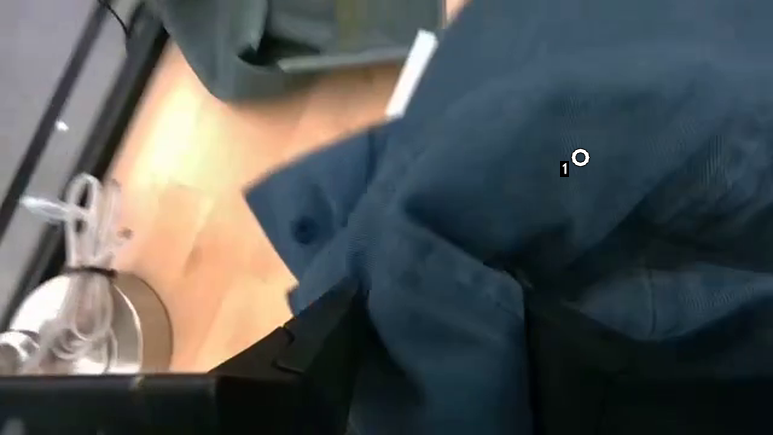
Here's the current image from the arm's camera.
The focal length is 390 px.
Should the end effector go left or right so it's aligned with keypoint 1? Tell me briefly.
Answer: Keypoint 1? right.
